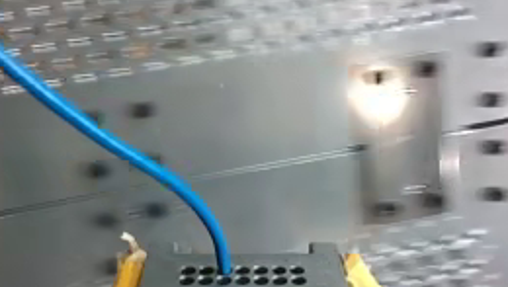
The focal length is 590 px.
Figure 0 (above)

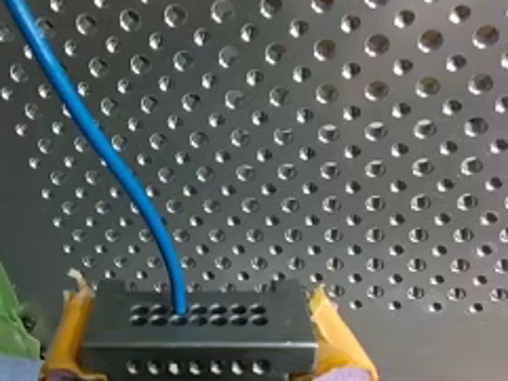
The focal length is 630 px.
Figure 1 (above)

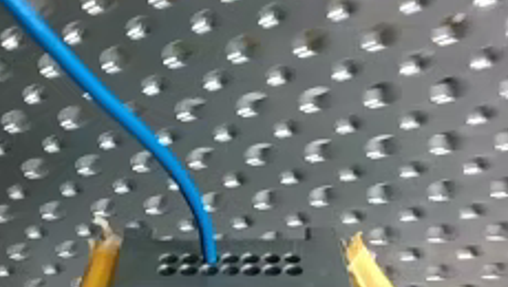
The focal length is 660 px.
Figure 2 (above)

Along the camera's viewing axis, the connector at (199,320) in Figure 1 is one hundred seventeen millimetres out.
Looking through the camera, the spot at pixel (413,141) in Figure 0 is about three hundred sixty-five millimetres away.
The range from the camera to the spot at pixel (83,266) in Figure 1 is three hundred sixty-six millimetres.
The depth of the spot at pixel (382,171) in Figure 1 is three hundred three millimetres.
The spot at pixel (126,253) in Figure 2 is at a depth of one hundred twenty-one millimetres.
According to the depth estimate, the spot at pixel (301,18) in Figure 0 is three hundred fifty-five millimetres from the camera.
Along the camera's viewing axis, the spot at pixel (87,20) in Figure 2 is two hundred millimetres out.
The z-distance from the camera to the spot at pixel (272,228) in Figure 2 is two hundred forty-six millimetres.
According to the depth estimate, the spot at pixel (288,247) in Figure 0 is three hundred sixty-six millimetres from the camera.
